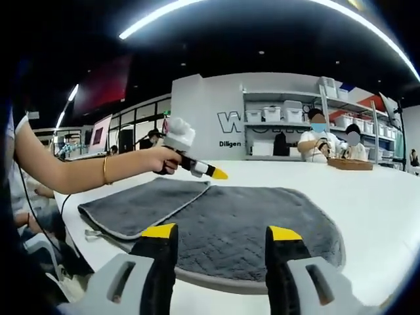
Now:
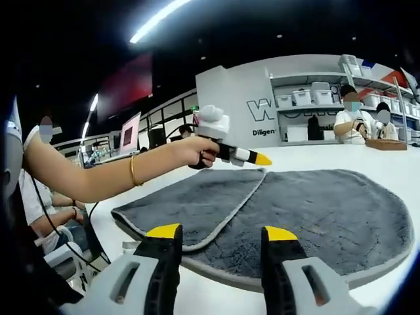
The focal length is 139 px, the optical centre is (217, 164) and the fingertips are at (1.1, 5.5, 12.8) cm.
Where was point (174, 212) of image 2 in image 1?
[123, 212]
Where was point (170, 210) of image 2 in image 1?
[121, 210]
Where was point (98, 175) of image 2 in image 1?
[75, 170]
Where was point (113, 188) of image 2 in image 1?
[86, 184]
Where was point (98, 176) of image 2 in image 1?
[75, 171]
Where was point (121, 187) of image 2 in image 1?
[93, 184]
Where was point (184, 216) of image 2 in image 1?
[130, 216]
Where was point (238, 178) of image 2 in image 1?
[184, 188]
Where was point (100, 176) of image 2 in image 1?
[77, 171]
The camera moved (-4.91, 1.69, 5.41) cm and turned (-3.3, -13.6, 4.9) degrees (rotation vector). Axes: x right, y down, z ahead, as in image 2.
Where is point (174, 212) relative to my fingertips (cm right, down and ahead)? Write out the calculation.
Same point in image 1: (123, 212)
Lens distortion: too large to triangulate
Depth ≈ 19.9 cm
Right of the camera ≈ -6.6 cm
Down from the camera ≈ 7.6 cm
Offset = (right, down, depth) - fingertips = (-6.6, 7.6, 19.9) - (1.1, 5.5, 12.8) = (-7.7, 2.1, 7.1) cm
Is that point where the fingertips would close? no
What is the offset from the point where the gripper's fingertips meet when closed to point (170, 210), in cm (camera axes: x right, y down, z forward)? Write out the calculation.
Same point in image 1: (121, 210)
Lens distortion: too large to triangulate
Depth ≈ 21.0 cm
Right of the camera ≈ -7.7 cm
Down from the camera ≈ 7.6 cm
Offset = (right, down, depth) - fingertips = (-7.7, 7.6, 21.0) - (1.1, 5.5, 12.8) = (-8.8, 2.1, 8.2) cm
Is that point where the fingertips would close? no
